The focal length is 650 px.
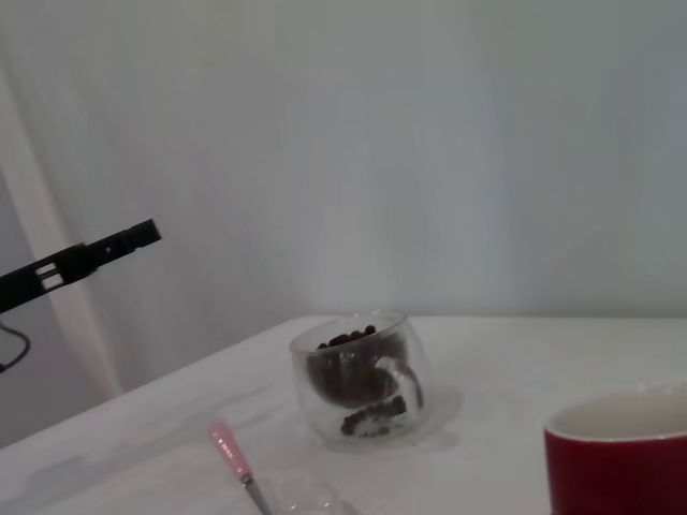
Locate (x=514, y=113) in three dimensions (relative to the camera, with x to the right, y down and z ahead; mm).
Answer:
(142, -126, 565)

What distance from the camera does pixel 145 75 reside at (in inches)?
39.53

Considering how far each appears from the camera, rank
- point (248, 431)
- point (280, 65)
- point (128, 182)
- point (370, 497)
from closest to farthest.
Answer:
point (370, 497)
point (248, 431)
point (280, 65)
point (128, 182)

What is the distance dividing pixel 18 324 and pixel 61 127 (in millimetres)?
631

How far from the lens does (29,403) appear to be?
1726 millimetres

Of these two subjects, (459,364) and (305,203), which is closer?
(459,364)

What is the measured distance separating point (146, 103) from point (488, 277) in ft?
2.15

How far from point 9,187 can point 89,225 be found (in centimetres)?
34.4

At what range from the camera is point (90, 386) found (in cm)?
180.0

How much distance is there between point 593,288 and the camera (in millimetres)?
575

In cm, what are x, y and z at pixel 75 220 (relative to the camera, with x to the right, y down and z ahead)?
(-61.9, -8.7, 147.4)

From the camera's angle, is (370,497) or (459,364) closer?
(370,497)

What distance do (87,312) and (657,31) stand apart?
1.53 meters

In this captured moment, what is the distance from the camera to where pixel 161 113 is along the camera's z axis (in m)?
1.01

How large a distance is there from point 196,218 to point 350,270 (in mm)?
359

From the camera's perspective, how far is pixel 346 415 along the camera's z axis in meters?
0.46

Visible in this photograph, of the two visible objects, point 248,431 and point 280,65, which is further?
point 280,65

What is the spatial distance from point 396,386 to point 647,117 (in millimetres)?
274

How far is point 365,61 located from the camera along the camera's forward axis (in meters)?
0.67

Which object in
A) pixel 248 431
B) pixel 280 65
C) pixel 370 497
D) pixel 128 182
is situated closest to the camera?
pixel 370 497

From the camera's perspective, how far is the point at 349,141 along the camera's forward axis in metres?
0.73

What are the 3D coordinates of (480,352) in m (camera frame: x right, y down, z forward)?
(0.115, 0.083, 0.578)

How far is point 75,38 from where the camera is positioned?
1133 millimetres
